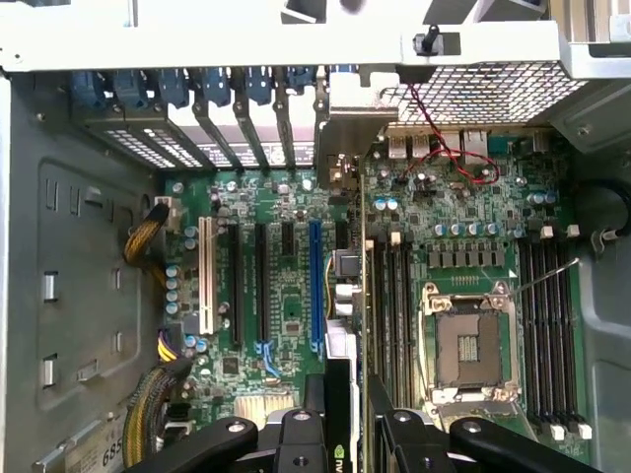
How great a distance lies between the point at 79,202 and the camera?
202mm

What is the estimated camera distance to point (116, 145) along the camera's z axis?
229 millimetres

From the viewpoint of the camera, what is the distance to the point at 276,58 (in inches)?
6.05

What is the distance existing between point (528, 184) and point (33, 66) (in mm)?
322

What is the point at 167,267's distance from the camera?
11.70 inches

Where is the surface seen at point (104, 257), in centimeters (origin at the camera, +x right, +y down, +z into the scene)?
(-12.3, 1.0, 22.5)

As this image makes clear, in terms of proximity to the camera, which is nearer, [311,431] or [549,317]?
[311,431]

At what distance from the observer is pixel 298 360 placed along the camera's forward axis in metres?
0.29

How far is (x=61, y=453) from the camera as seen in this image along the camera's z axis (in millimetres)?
179

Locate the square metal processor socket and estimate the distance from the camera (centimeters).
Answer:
(463, 345), 29.7 centimeters

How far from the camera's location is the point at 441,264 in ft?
0.98

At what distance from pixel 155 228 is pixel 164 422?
0.15 metres

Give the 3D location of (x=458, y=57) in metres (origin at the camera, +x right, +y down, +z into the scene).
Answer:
(0.059, -0.075, 0.156)

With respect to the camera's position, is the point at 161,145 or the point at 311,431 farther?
the point at 161,145

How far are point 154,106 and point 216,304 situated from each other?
152mm

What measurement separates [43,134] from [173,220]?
11.4 cm

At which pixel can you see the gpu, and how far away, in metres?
(338, 384), 0.128 metres

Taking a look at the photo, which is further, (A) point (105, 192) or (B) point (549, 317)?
(B) point (549, 317)

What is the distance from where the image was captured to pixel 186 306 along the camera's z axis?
29.5 centimetres
